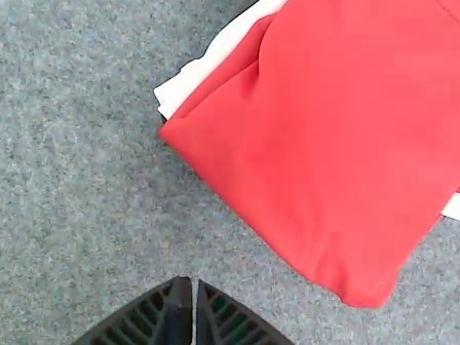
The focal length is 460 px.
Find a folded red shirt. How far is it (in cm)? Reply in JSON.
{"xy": [357, 123], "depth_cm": 23.4}
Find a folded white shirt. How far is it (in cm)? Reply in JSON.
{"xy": [203, 67], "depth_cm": 24.4}
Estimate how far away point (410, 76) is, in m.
0.236
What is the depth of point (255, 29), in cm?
23.5
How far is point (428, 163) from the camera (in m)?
0.240
